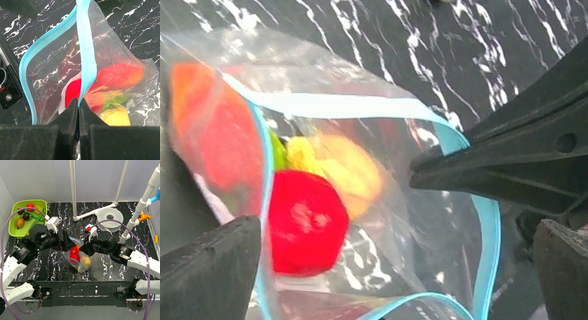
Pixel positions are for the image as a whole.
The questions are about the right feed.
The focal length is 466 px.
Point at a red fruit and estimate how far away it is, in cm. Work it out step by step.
Location: (305, 223)
Endpoints: (309, 172), (309, 276)
Size in the image = 276 - 172 = 104 px
Physical size ≈ 6.7 cm
Depth = focal length * physical size / size in the image = 466 * 6.7 / 104 = 30.0 cm
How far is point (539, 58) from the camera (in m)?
0.611
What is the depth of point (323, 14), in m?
0.453
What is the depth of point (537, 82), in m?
0.196
